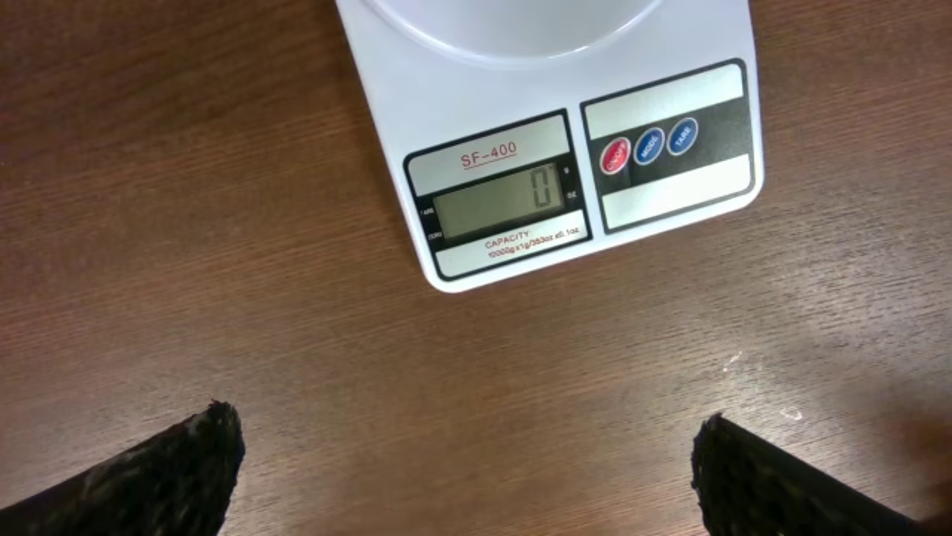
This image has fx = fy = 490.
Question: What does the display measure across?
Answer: approx. 0.7 in

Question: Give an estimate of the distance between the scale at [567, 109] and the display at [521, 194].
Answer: approx. 1.5 in

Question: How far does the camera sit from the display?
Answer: approx. 7.9 in

